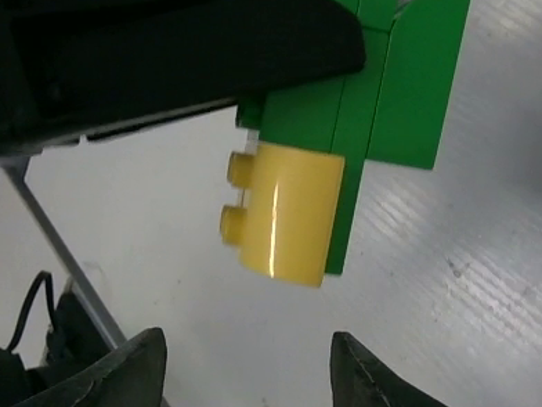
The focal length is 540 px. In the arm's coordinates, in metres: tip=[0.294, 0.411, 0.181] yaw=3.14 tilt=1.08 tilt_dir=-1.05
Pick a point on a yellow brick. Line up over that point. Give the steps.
Yellow brick: pixel (289, 211)
Going straight down, the gripper lands at: (478, 311)
Error right in the image ≈ 0.021 m (measured parallel to the ground, though from here the point appears left of the landing spot)
Error up in the image ≈ 0.034 m
Image right, in the arm's axes = (cos(yaw), sin(yaw)) = (cos(3.14), sin(3.14)) = (-1.000, 0.002)
Image up, in the arm's axes = (-sin(yaw), cos(yaw)) = (-0.002, -1.000)
Move = error right * image right + error up * image up = 0.021 * (-1.000, 0.002) + 0.034 * (-0.002, -1.000) = (-0.021, -0.034) m
Goal = tip + move = (0.294, 0.411) + (-0.021, -0.034) = (0.273, 0.377) m
Length of the move = sqrt((-0.021)^2 + (-0.034)^2) = 0.040 m
Already lined up (within 0.02 m)? 0.040 >= 0.02, so no
